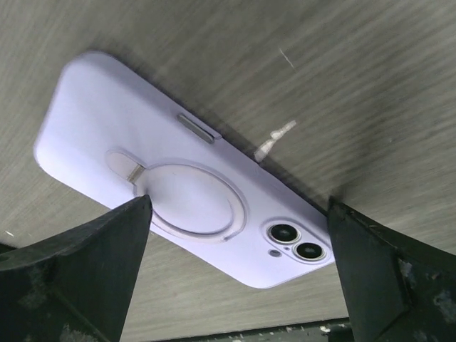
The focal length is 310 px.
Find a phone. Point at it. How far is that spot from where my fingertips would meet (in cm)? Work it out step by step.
Where the fingertips would meet: pixel (237, 206), depth ≈ 14.9 cm
Phone: pixel (125, 146), depth ≈ 13.6 cm
Forward = object depth − fingertip depth = 13.6 − 14.9 = -1.3 cm
Right of the fingertips ≈ -4.9 cm
Down from the fingertips ≈ -2.8 cm
Straight-line distance = √(forward² + right² + down²) = √((-1.3)² + (-4.9)² + (-2.8)²) = 5.8 cm
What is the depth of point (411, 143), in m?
0.120
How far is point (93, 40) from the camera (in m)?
0.120
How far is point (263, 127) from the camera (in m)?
0.130
